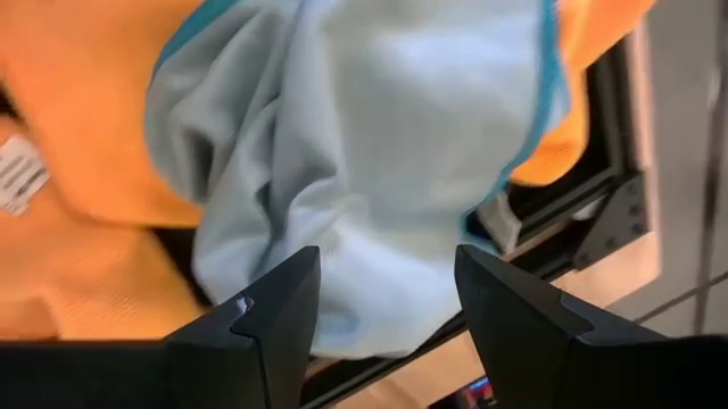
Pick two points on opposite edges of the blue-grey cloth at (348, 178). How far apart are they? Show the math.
Physical span ≈ 14.8 cm
Edge pixels: (167, 178), (506, 178)
Apparent span = 506 − 167 = 339 px
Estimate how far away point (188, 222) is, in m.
0.18
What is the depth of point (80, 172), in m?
0.16
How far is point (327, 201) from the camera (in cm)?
12.2
